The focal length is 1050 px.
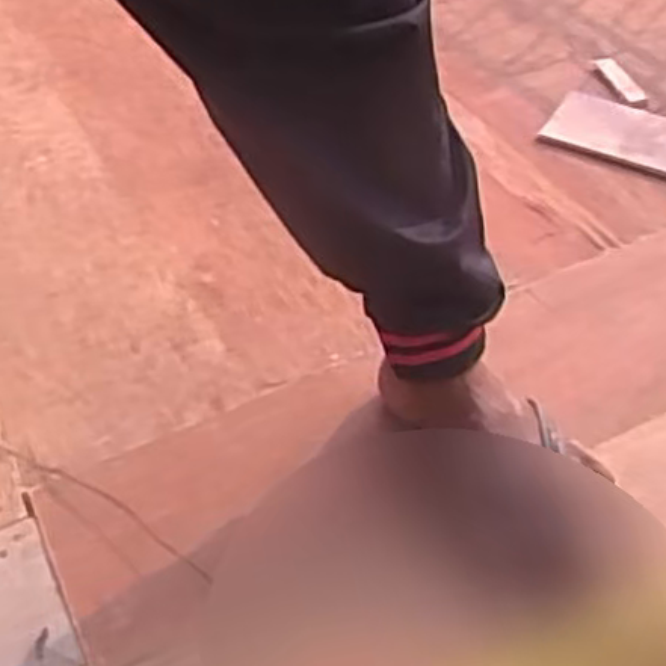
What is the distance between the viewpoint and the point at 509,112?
1.12 metres

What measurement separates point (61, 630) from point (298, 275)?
38.7 centimetres

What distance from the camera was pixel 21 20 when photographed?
136.5 centimetres

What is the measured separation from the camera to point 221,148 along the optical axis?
44.93 inches

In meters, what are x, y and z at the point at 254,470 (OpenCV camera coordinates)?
(-0.058, 0.102, 0.787)

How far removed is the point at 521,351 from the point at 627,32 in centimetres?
55.1

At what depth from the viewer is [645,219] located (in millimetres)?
980

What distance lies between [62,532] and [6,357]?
209 millimetres

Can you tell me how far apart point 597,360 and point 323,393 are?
22.8 cm

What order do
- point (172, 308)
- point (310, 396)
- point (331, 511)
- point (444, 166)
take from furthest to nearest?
point (172, 308) > point (310, 396) > point (331, 511) > point (444, 166)

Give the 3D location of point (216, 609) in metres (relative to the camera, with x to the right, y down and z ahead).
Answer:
(-0.077, 0.184, 0.708)

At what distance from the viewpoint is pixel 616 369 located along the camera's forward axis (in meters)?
0.86

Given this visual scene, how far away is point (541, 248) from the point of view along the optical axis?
0.96 meters

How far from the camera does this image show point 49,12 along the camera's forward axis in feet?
4.53

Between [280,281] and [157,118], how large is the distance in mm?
336

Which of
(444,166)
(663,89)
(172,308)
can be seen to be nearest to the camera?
(444,166)

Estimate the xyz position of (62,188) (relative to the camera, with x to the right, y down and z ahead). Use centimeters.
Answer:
(-28.1, -15.1, 109.2)

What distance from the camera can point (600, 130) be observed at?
3.523 ft

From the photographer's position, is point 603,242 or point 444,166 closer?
point 444,166

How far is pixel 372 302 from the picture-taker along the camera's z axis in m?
0.75

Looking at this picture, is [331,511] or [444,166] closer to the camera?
[444,166]

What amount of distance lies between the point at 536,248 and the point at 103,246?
1.349 ft

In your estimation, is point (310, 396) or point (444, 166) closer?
point (444, 166)
